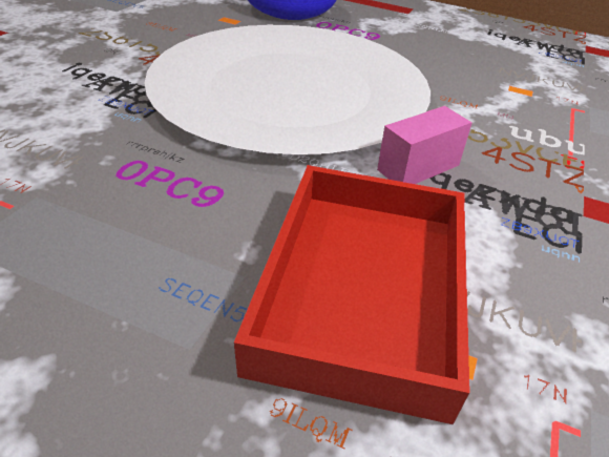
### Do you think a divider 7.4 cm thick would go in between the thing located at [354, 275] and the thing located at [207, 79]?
no

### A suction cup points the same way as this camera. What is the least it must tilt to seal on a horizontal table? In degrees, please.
47 degrees

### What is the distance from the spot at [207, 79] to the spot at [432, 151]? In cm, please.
23.7 cm

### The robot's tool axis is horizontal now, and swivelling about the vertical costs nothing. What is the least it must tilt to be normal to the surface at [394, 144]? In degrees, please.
0 degrees

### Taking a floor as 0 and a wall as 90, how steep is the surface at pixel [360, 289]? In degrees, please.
0 degrees

